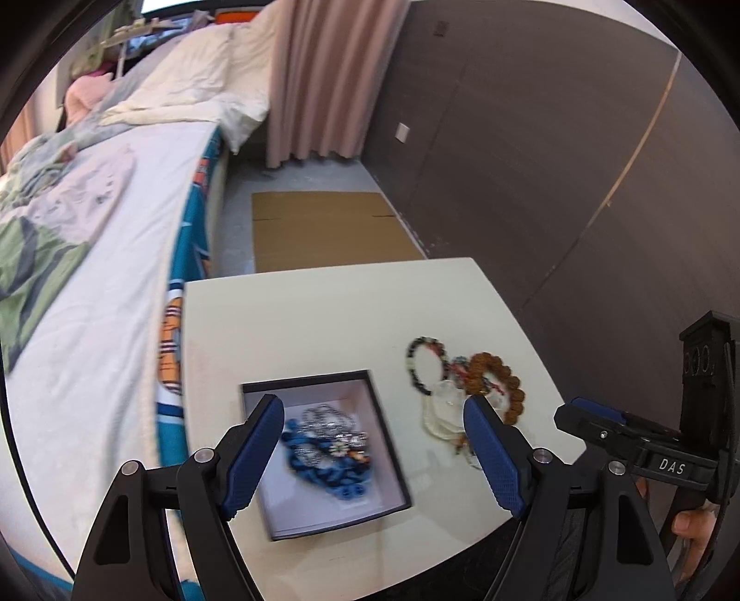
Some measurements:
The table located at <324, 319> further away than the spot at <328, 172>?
No.

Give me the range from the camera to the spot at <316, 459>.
Depth: 8.6 inches.

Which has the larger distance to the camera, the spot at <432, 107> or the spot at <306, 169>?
The spot at <306, 169> is deeper.

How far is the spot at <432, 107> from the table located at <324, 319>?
Somewhere around 45.9 inches.

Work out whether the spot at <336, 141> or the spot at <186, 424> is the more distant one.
The spot at <336, 141> is further away.

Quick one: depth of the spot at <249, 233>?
40.4 inches or so.

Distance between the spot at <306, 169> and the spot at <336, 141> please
I get 10.4 inches.

